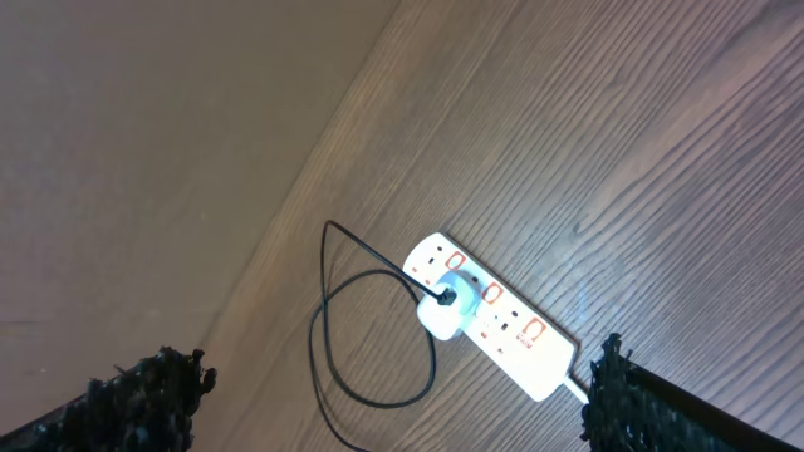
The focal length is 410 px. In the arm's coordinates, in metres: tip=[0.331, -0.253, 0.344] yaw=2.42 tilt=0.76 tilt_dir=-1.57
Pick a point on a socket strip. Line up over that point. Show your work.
Socket strip: pixel (529, 347)
Where the gripper would land: (596, 297)
Offset right in the image ≈ -0.059 m
Offset up in the image ≈ -0.049 m
Image right, in the arm's axes = (cos(yaw), sin(yaw)) = (cos(2.42), sin(2.42)) = (-0.751, 0.661)
Image up, in the arm's axes = (-sin(yaw), cos(yaw)) = (-0.661, -0.751)
Move = offset right × image right + offset up × image up = -0.059 × (-0.751, 0.661) + (-0.049) × (-0.661, -0.751) = (0.077, -0.002) m
Target = tip + move = (0.331, -0.253) + (0.077, -0.002) = (0.408, -0.255) m
Distance to move = √(0.077² + (-0.002)²) = 0.077 m
Lined up before the move (within 0.02 m)? 0.077 ≥ 0.02, so no
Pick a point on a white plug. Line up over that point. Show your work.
White plug: pixel (445, 319)
Where the gripper would land: (596, 297)
Offset right in the image ≈ -0.135 m
Offset up in the image ≈ -0.025 m
Image right, in the arm's axes = (cos(yaw), sin(yaw)) = (cos(2.42), sin(2.42)) = (-0.751, 0.661)
Image up, in the arm's axes = (-sin(yaw), cos(yaw)) = (-0.661, -0.751)
Move = offset right × image right + offset up × image up = -0.135 × (-0.751, 0.661) + (-0.025) × (-0.661, -0.751) = (0.118, -0.070) m
Target = tip + move = (0.331, -0.253) + (0.118, -0.070) = (0.449, -0.323) m
Distance to move = √(0.118² + (-0.070)²) = 0.137 m
Lined up before the move (within 0.02 m)? 0.137 ≥ 0.02, so no
